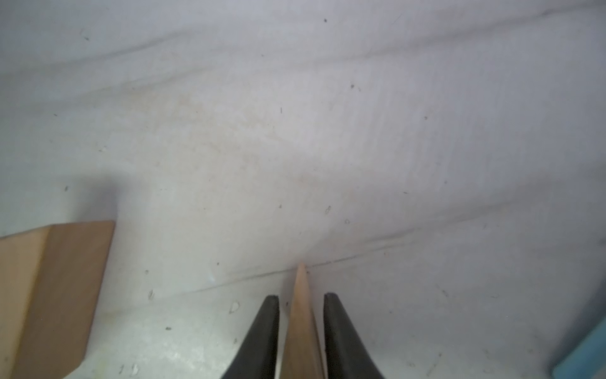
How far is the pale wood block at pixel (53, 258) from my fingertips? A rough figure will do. 10cm
